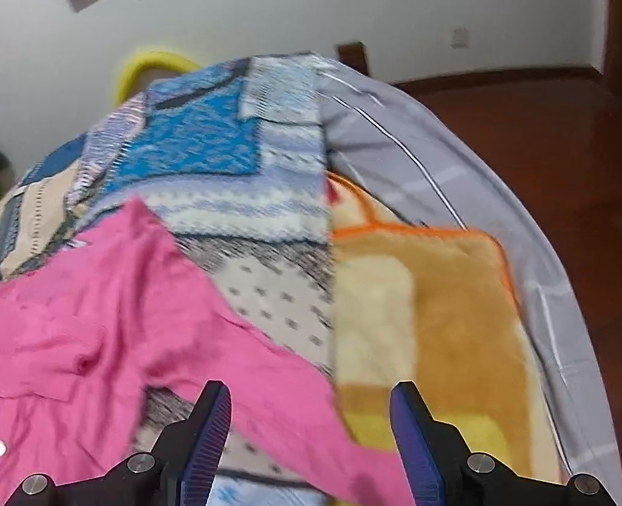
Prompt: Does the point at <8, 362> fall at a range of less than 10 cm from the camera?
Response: no

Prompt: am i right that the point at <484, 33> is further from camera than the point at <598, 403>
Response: yes

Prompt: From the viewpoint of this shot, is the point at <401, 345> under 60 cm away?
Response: yes

